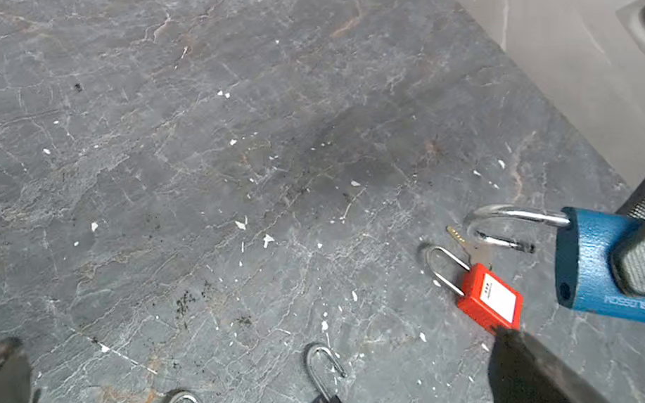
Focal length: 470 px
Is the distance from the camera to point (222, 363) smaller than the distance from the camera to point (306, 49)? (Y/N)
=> Y
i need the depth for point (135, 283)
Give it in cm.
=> 33.1 cm
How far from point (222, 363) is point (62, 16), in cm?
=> 32.0 cm
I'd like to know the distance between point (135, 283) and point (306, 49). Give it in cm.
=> 31.1 cm
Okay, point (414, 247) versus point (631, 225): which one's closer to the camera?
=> Point (631, 225)
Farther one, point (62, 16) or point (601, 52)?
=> Point (601, 52)
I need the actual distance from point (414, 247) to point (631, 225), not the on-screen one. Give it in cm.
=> 25.2 cm
